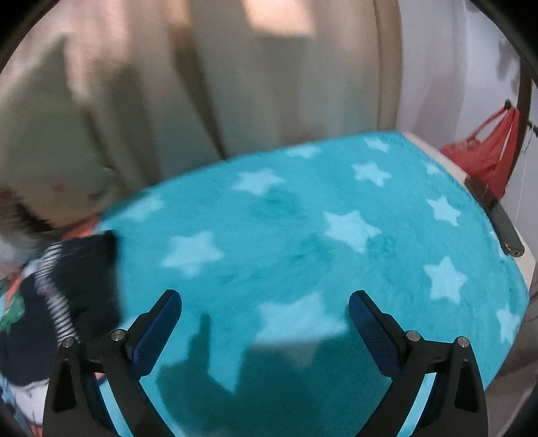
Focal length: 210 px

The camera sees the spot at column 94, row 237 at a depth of 17.8 cm.
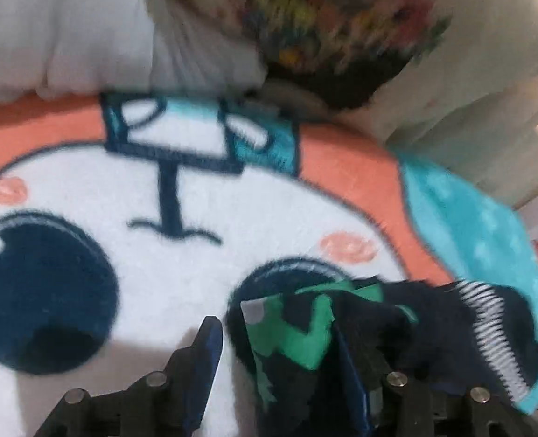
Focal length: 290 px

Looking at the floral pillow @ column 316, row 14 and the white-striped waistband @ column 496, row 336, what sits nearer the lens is the floral pillow.
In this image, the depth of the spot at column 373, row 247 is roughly 21.5 cm.
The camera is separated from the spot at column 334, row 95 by 22.9 cm.
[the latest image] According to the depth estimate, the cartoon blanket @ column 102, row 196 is 15.2 cm from the camera.
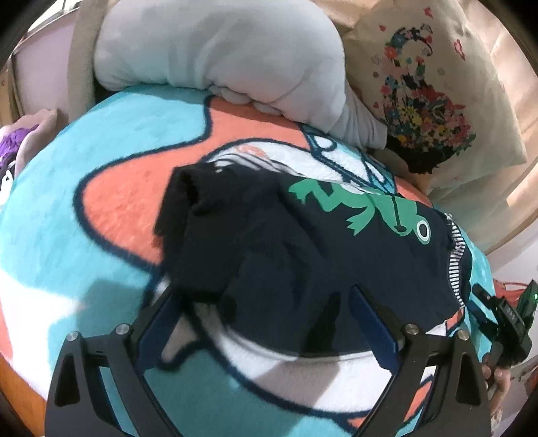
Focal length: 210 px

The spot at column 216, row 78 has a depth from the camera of 19.5 cm.
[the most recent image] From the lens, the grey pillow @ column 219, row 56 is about 16.0 cm away.
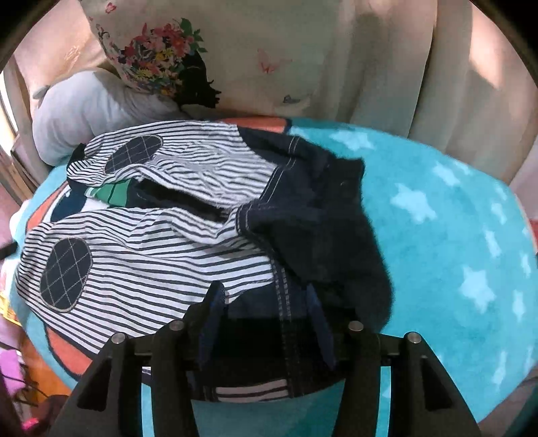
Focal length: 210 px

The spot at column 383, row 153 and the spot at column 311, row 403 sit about 27.0 cm from each other.
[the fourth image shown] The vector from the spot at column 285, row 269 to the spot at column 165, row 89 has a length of 28.0 cm.
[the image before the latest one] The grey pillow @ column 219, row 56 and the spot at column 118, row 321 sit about 24.7 cm from each other.
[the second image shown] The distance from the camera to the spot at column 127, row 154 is 17.5 cm.
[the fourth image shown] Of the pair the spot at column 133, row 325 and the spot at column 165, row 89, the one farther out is the spot at column 165, row 89.
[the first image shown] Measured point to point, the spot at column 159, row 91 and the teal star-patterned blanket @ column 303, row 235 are 23.4 cm apart.
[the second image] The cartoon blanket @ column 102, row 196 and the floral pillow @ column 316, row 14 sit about 17.8 cm from each other.
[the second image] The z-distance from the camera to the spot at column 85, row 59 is 14.4 cm.
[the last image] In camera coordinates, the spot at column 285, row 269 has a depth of 12.6 cm.
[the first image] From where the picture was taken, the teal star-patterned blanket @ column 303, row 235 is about 18.6 cm away.
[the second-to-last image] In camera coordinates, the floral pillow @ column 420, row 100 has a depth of 16.8 cm.
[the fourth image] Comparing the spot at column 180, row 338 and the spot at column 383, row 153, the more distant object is the spot at column 383, row 153.
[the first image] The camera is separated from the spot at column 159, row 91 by 18.1 cm.
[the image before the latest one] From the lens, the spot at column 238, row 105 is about 24.4 cm away.
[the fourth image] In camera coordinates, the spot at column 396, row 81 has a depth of 18.4 cm.
